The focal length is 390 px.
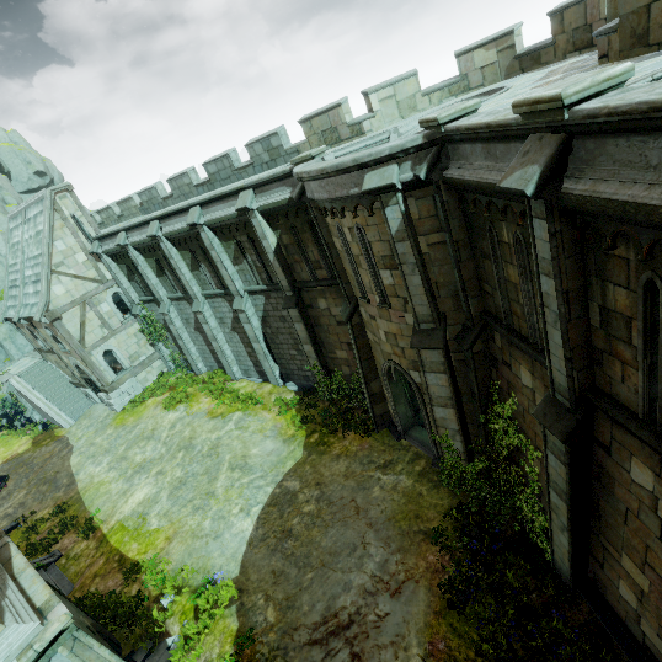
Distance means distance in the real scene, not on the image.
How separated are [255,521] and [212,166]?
56.9 feet

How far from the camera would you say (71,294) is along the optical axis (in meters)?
24.6

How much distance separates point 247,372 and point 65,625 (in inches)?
640

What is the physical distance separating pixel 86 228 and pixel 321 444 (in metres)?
20.5

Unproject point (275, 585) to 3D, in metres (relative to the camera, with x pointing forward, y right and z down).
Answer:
(12.13, -1.69, 7.77)

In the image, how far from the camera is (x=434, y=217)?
916 cm

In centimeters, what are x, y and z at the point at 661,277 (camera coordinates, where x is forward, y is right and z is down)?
(448, 388, -63)

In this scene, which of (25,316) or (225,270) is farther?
(25,316)

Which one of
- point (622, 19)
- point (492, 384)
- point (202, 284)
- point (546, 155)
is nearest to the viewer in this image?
point (546, 155)

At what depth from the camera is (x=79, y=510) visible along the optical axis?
19.2m

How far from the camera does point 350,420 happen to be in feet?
56.8

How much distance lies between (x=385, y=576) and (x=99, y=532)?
519 inches

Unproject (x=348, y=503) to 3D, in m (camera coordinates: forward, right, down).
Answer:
(13.73, 0.64, 6.02)

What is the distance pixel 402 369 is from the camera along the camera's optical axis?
12675 millimetres

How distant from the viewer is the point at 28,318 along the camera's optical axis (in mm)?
25447

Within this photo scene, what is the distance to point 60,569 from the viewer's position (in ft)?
53.6

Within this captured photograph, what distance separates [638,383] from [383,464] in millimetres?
10430

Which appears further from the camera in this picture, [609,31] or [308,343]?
[308,343]

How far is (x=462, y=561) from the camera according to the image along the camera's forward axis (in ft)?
34.7

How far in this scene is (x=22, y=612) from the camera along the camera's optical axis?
304 inches

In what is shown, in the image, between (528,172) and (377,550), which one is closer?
(528,172)

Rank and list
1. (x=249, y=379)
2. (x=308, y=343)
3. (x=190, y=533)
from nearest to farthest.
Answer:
1. (x=190, y=533)
2. (x=308, y=343)
3. (x=249, y=379)

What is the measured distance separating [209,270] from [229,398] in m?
7.09
